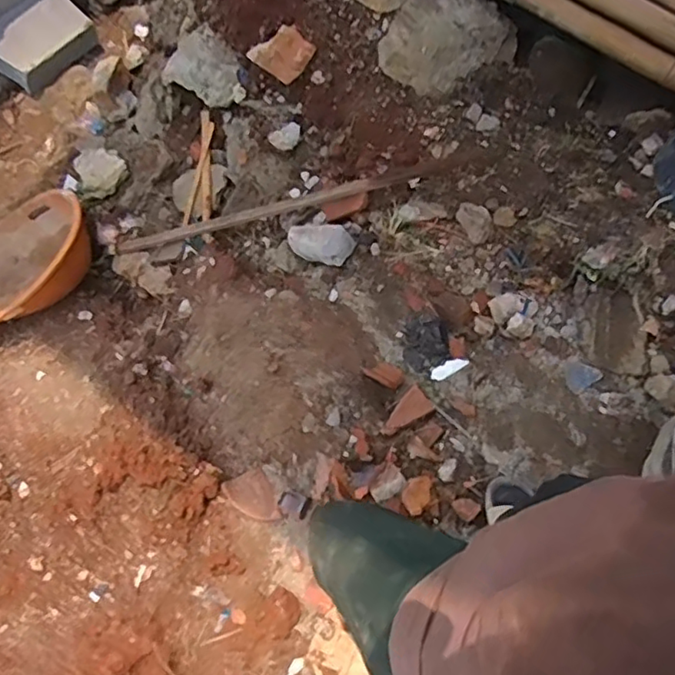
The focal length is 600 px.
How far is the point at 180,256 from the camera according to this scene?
1652 mm

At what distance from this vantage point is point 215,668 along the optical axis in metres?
1.15

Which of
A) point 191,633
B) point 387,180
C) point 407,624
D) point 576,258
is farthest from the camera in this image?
point 387,180

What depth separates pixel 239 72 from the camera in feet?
5.42

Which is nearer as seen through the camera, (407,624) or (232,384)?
(407,624)

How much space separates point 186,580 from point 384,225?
89.9 cm

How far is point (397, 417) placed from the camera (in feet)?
4.26

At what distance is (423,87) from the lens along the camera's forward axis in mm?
1454

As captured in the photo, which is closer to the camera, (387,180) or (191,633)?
(191,633)

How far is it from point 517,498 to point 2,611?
1007 millimetres

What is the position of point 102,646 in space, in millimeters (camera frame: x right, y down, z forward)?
(-437, 576, 1123)

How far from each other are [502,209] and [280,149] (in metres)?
0.61

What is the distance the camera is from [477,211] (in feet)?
4.57

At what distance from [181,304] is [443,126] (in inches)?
30.53

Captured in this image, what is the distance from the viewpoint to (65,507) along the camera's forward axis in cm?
120.7

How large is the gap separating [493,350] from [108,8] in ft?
5.82

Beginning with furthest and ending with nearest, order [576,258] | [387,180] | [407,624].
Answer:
[387,180]
[576,258]
[407,624]

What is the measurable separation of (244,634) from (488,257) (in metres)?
0.95

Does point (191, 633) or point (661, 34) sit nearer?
point (191, 633)

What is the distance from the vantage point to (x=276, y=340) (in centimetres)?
138.1

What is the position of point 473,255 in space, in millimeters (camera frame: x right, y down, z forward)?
(319, -191, 1402)

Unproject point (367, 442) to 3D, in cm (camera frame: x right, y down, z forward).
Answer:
(6.4, 22.1, 126.8)

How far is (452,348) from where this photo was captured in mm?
1335
